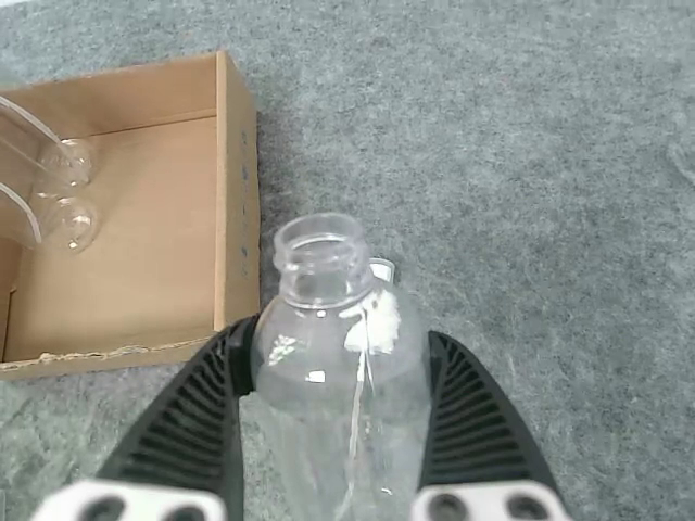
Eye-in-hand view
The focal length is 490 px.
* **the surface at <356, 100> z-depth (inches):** 12.7
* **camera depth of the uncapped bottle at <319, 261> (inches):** 4.6
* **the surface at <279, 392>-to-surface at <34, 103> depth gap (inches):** 7.2
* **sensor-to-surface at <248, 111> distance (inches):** 12.1
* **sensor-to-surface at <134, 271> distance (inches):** 11.6
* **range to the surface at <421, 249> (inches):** 11.0
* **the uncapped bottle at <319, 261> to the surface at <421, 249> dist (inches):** 6.6
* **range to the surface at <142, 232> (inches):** 11.9
